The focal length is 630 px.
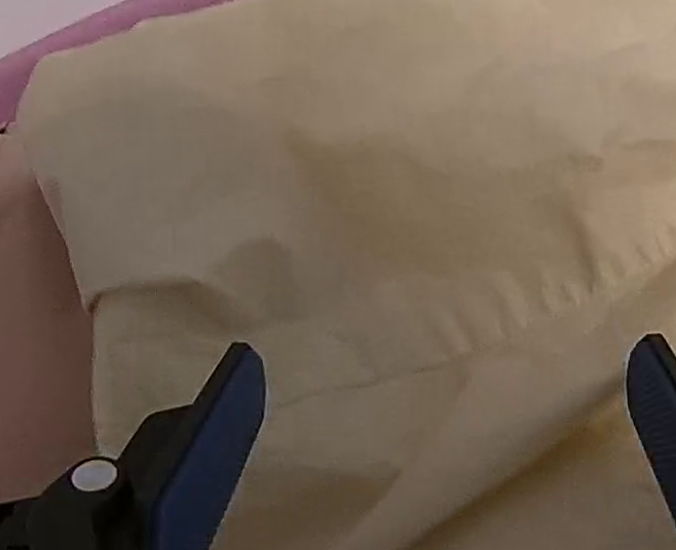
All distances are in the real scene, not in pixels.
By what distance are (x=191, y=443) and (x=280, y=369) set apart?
2.52 inches

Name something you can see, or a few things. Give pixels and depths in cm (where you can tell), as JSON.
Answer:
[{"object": "cream shirt", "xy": [543, 117], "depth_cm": 15.8}, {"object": "pink bed", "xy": [113, 25]}]

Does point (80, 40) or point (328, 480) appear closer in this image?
point (328, 480)

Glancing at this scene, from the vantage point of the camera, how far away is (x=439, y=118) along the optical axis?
164mm

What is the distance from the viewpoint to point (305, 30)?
17.7 cm

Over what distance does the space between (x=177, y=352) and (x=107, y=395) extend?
0.82 inches

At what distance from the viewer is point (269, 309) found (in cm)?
15.7

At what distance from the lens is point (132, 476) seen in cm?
8.4

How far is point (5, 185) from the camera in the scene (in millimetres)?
216

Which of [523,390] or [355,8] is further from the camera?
[355,8]

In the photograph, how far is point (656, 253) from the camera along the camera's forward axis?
0.145 meters

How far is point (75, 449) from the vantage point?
16.6 cm

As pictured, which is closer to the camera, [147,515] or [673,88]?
[147,515]

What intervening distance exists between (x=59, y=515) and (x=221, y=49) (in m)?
0.140

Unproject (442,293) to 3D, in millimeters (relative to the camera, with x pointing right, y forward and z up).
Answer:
(25, 153, -5)

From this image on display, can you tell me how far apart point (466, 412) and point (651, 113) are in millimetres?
95

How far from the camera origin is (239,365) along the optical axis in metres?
0.108

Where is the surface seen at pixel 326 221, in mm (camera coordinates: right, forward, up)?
(-3, 162, 14)
